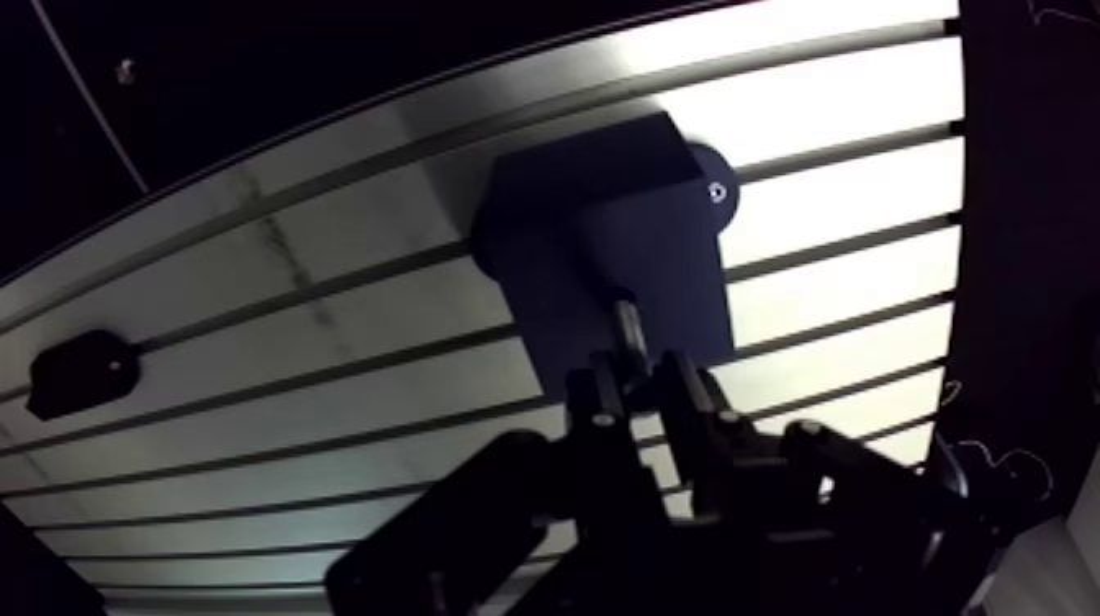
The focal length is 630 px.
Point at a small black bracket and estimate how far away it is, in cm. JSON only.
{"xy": [77, 369], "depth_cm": 31.3}
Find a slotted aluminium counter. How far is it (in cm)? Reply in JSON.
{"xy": [834, 100], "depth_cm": 23.6}
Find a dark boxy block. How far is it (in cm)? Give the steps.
Location: (603, 230)
Opposite edges: (499, 286), (723, 229)
Apparent size = √((723 − 499)² + (286 − 229)²) = 231 px
Actual size ≈ 7.6 cm
Distance from the camera = focal length × actual size / apparent size = 630 × 7.6 / 231 = 20.7 cm
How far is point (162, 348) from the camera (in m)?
0.320
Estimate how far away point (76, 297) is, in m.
0.300
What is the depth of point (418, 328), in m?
0.308
